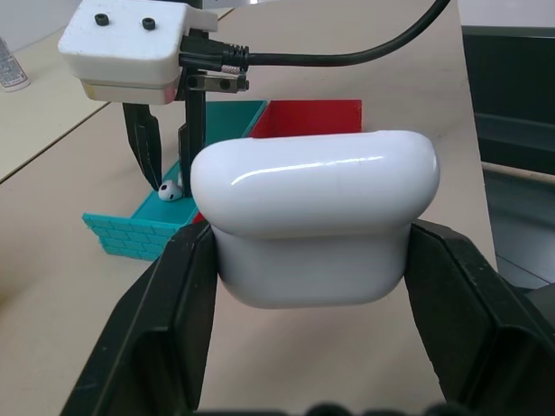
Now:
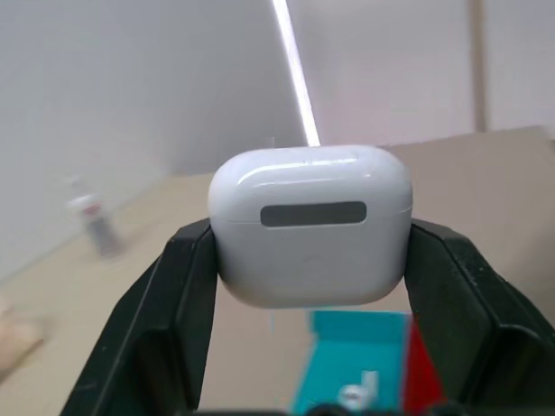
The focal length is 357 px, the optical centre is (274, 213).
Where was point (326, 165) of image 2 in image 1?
moved
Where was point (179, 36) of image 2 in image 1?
out of view
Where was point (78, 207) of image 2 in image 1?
out of view
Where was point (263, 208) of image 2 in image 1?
moved
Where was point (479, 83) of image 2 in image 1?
out of view
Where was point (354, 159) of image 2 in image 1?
moved
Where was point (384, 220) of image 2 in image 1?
moved
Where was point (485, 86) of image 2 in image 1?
out of view
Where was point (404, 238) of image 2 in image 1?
on the gripper
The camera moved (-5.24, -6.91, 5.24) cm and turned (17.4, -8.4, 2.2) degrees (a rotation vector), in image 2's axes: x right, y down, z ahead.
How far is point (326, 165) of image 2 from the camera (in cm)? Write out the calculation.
In image 1: it moved, so can't triangulate
Estimated depth ≈ 8.1 cm
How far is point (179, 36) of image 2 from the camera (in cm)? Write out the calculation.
In image 1: out of view, so can't triangulate
Estimated depth ≈ 91.5 cm
